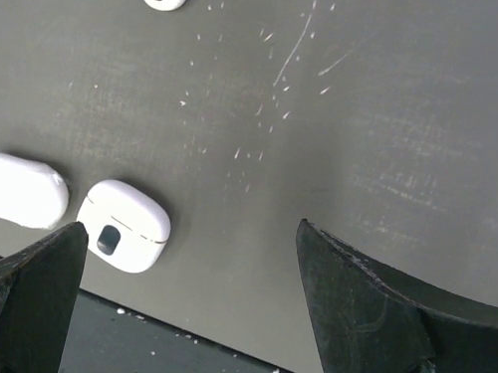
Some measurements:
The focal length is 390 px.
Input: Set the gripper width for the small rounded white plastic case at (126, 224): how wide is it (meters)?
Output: About 0.053 m, judging by the image.
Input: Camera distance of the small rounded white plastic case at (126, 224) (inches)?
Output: 8.5 in from the camera.
